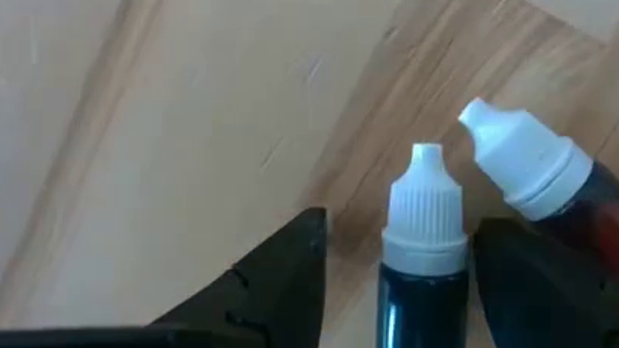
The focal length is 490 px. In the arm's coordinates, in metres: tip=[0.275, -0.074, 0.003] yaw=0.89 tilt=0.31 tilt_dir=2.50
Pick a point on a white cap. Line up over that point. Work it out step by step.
White cap: at (530, 161)
Spot straight below the gripper: (406, 232)
Error right in the image ≈ 0.022 m
Error up in the image ≈ 0.017 m
Image right, in the arm's axes = (cos(yaw), sin(yaw)) = (cos(0.89), sin(0.89)) = (0.629, 0.777)
Image up, in the arm's axes = (-sin(yaw), cos(yaw)) = (-0.777, 0.629)
Move = error right × image right + error up × image up = 0.022 × (0.629, 0.777) + 0.017 × (-0.777, 0.629) = (0.001, 0.028) m
New position = tip + move = (0.275, -0.074) + (0.001, 0.028) = (0.276, -0.046) m
Length of the move = √(0.001² + 0.028²) = 0.028 m
Already lined up (within 0.02 m)? 0.028 ≥ 0.02, so no
